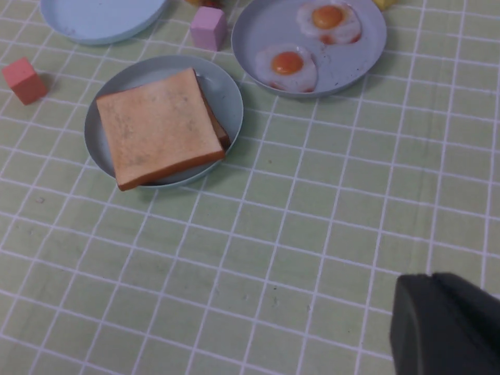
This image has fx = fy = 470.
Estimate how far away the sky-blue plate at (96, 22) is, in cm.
66.5
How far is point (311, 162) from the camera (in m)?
0.51
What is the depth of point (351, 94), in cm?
54.7
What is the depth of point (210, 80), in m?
0.57
